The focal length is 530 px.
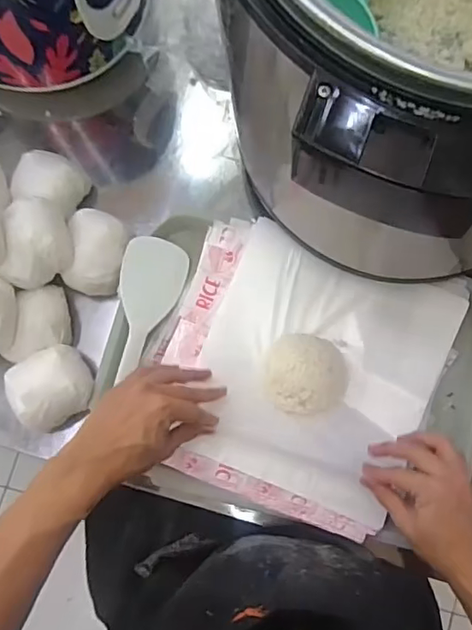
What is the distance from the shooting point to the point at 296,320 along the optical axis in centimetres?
59.2

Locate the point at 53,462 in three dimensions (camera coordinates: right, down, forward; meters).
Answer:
(-0.144, 0.121, 0.439)

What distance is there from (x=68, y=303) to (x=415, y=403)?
39.6 centimetres

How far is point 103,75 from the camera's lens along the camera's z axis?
66.3cm

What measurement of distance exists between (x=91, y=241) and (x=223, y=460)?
271 mm

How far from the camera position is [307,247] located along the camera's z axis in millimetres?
601

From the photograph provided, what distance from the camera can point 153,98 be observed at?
72.2 centimetres

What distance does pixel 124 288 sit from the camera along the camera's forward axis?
0.593 m

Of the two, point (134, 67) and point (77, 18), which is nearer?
point (77, 18)

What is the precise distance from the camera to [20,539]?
15.71 inches

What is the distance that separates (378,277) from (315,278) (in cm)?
7.1

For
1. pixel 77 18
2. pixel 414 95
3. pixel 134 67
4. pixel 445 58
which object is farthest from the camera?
pixel 134 67

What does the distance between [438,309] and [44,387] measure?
425 millimetres

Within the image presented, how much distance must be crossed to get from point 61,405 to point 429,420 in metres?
0.387

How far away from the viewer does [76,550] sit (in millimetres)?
635

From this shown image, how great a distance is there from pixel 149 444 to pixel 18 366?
0.612ft

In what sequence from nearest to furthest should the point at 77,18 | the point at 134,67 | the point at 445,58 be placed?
the point at 445,58
the point at 77,18
the point at 134,67

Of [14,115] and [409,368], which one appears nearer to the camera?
[409,368]

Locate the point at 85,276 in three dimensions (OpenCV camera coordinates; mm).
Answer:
(-155, -37, 599)

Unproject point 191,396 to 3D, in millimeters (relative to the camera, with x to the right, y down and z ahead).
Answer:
(-41, 82, 528)

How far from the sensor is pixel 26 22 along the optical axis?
56.2 centimetres

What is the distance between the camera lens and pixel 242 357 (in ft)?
1.922
